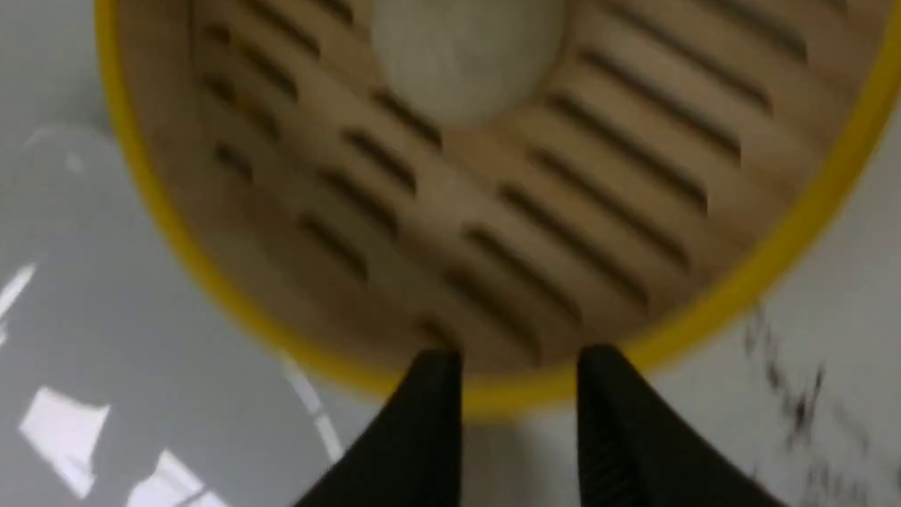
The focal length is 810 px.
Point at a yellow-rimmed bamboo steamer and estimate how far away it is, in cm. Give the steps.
Location: (590, 221)
Endpoints: (121, 139), (877, 139)
Size in the image = 877 - 121 = 756 px
True size ~ 21.2 cm
Depth = focal length * true size / size in the image = 810 * 21.2 / 756 = 22.7 cm
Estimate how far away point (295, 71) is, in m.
0.27
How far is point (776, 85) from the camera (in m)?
0.22
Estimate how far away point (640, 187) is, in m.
0.23
